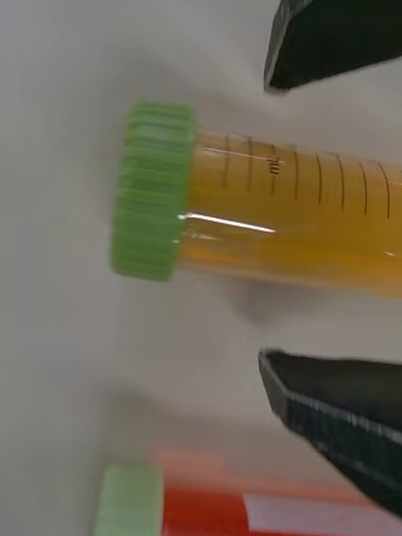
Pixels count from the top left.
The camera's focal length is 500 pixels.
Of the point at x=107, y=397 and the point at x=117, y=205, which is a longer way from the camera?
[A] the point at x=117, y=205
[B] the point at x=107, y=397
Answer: [B]
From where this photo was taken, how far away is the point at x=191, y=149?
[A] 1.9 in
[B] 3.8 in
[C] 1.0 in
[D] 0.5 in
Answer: [B]
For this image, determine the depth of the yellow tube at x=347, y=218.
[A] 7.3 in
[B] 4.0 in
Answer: [B]
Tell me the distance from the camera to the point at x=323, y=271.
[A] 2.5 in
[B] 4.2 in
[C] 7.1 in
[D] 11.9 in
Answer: [B]
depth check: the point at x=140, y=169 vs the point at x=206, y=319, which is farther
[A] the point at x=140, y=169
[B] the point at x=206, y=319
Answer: [B]
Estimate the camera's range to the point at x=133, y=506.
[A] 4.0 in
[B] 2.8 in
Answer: [A]
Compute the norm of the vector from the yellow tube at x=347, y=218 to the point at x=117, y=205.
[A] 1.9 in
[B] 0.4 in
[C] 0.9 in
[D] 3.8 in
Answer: [A]
